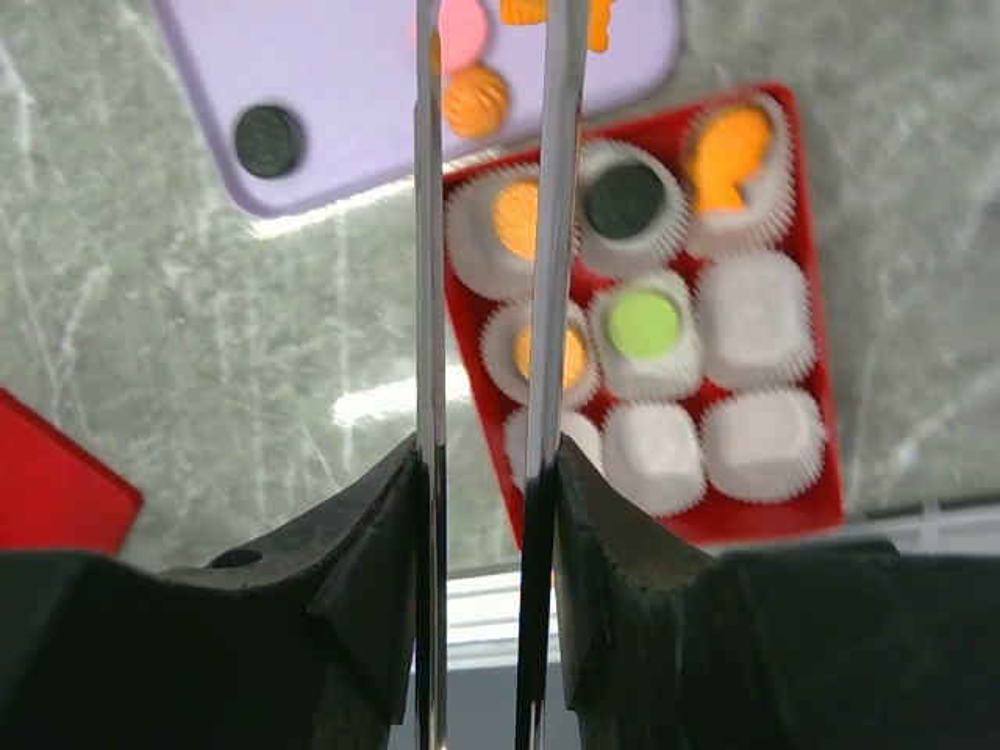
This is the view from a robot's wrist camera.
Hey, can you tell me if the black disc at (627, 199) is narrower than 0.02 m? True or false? False
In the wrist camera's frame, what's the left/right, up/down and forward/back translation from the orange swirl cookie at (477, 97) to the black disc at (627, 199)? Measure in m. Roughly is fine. Right by 0.09 m, then down by 0.06 m, then forward by 0.00 m
